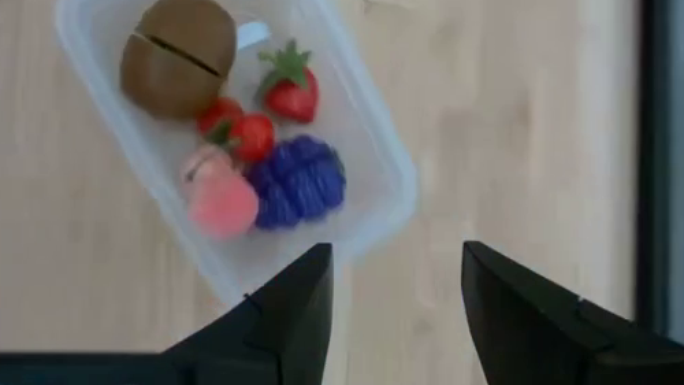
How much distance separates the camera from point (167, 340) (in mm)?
250

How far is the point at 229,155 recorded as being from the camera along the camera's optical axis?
234 mm

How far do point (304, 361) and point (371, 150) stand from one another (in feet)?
0.74

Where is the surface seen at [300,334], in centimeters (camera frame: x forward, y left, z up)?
(7.1, 0.7, -2.2)

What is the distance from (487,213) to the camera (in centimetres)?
31.9

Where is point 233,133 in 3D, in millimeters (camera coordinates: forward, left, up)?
(235, 57, 31)

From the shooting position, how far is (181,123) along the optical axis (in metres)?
0.25

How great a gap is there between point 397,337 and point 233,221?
0.15 metres

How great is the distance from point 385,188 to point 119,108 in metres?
0.16

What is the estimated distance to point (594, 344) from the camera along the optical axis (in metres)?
0.06

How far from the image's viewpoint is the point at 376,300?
0.954ft

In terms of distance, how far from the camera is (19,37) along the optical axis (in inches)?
9.00

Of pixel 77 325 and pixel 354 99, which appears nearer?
pixel 77 325

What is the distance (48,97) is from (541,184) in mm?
326

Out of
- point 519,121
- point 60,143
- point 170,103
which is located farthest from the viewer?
point 519,121

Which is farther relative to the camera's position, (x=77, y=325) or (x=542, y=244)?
(x=542, y=244)

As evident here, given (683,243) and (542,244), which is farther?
(683,243)

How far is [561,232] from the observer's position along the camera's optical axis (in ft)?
1.12

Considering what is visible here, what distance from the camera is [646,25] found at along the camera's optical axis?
0.37 m

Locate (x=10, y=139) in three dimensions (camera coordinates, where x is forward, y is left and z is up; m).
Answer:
(0.227, 0.169, 0.027)

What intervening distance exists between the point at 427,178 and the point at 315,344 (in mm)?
234

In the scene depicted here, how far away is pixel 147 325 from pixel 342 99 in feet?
0.57

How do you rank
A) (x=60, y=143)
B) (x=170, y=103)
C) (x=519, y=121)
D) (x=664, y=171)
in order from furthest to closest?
(x=664, y=171) > (x=519, y=121) > (x=60, y=143) > (x=170, y=103)
